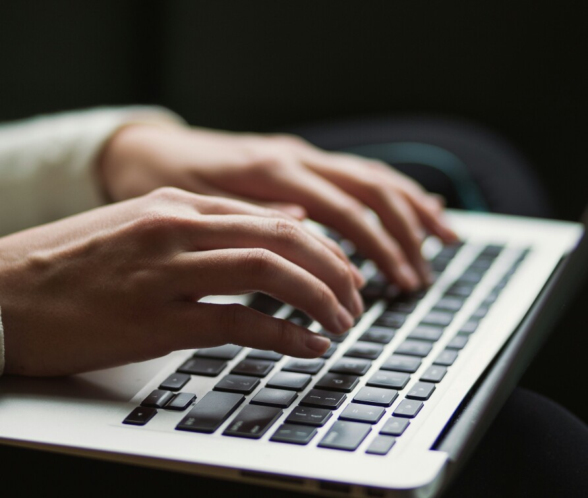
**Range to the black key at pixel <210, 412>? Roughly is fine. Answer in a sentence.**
The camera is separated from the black key at pixel <210, 412> by 0.48 metres.

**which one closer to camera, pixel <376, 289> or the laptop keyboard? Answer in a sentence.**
Between the laptop keyboard and pixel <376, 289>, the nearer to the camera turns out to be the laptop keyboard.

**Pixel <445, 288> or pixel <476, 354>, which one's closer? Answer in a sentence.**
Between pixel <476, 354> and pixel <445, 288>, the one more in the foreground is pixel <476, 354>.

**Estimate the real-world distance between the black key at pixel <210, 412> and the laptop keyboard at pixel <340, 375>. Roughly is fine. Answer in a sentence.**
The vector from the black key at pixel <210, 412> to the laptop keyboard at pixel <340, 375> has a length of 0.07 metres.

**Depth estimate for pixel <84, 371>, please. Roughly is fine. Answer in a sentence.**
The range from the camera to pixel <84, 371> is 0.51 metres.

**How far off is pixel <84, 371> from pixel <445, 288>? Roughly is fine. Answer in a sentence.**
A string stretched from pixel <445, 288> to pixel <84, 371> would measure 0.23 metres.

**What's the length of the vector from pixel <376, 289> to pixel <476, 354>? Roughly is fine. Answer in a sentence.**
distance from pixel <376, 289> to pixel <476, 354> is roughly 0.12 metres

